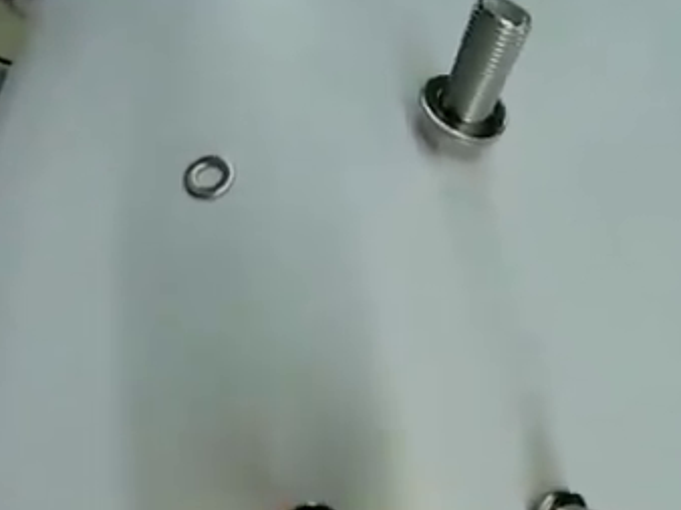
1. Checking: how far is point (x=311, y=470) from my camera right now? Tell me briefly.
Roughly 118 millimeters from the viewpoint.
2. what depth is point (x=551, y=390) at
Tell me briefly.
About 133 millimeters.
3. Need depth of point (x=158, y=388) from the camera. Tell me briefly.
Approximately 125 millimeters.
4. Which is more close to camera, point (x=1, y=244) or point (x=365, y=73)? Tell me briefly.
Closer: point (x=1, y=244)
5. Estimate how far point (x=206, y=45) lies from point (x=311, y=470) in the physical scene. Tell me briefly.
That's roughly 197 millimeters.
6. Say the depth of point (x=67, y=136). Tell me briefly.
167 millimeters from the camera.
